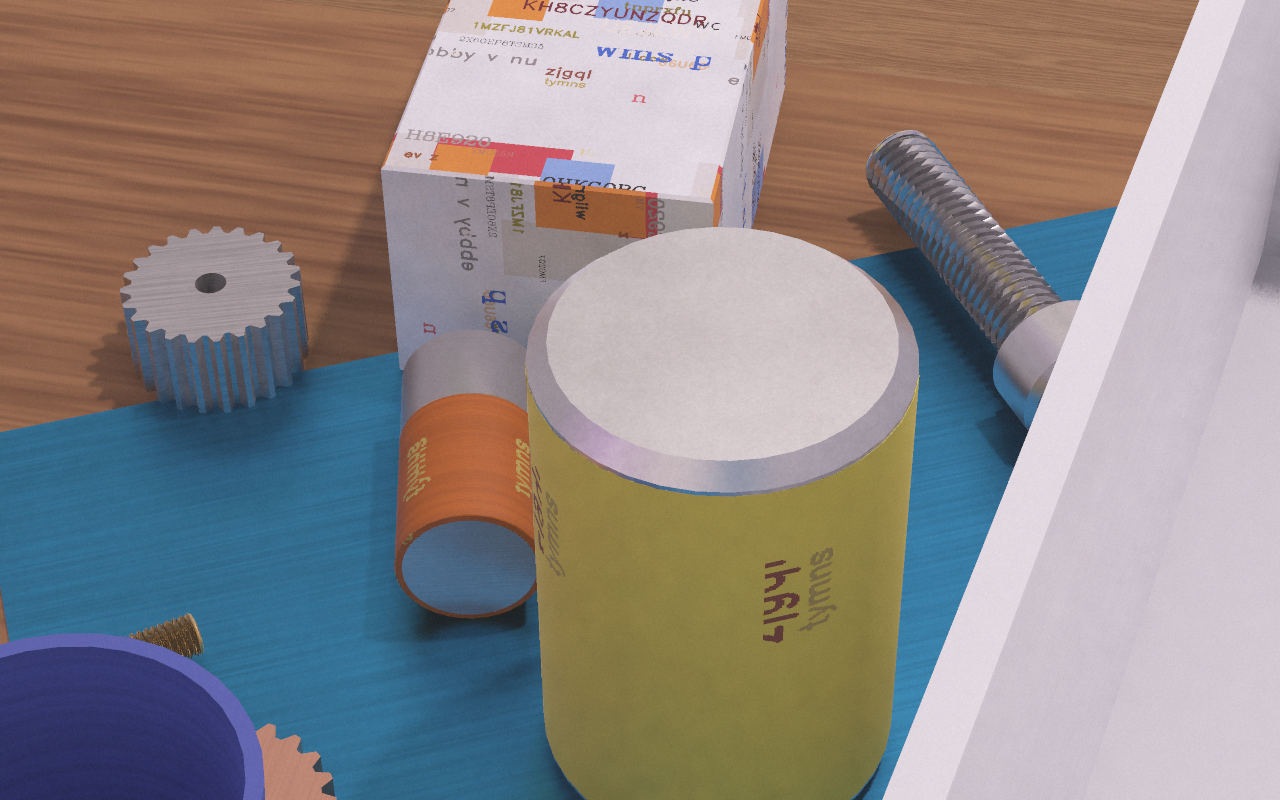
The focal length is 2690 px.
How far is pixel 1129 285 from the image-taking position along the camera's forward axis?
421 mm

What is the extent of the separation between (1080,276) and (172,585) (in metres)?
0.242

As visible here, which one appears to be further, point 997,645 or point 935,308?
point 935,308

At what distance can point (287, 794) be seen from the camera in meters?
0.545

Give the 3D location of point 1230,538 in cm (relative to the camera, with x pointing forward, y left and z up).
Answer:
(61.2, -13.4, -3.2)

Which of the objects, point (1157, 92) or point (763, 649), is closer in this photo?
point (763, 649)

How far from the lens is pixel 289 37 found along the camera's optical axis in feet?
2.517

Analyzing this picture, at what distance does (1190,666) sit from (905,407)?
12.8 cm

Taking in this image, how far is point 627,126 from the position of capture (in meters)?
0.628

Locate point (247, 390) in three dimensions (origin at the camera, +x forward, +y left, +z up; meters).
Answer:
(0.648, 0.095, 0.002)

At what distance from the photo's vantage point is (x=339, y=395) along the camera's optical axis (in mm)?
655

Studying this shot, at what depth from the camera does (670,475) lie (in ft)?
1.574

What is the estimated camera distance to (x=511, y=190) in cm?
61.6

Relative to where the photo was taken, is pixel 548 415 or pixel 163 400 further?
pixel 163 400

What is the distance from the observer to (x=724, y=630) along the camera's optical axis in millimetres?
503

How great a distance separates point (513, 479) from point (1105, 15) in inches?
59.90

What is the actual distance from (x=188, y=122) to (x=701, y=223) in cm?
19.0

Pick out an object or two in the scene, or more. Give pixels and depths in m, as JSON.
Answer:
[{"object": "box", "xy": [570, 147], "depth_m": 0.623}, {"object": "bolt", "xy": [975, 264], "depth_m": 0.654}]
